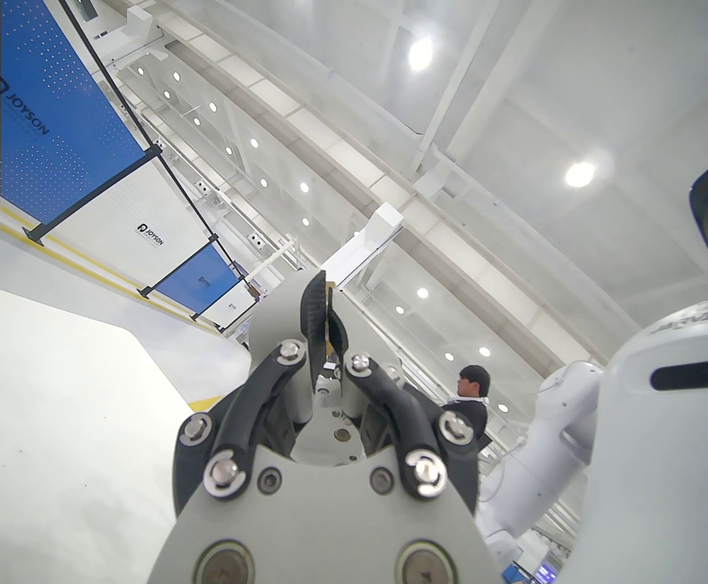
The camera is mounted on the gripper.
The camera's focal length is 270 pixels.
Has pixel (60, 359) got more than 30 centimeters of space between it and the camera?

Yes

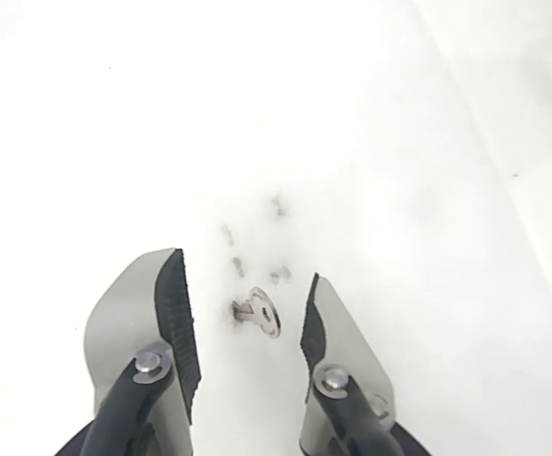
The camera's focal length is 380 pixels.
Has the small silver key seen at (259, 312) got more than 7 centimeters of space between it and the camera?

Yes

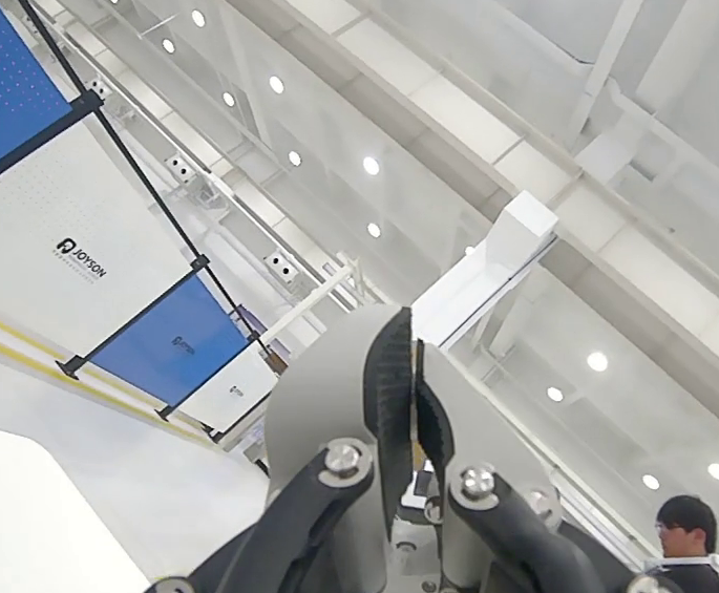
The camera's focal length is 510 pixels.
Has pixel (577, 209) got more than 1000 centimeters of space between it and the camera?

No

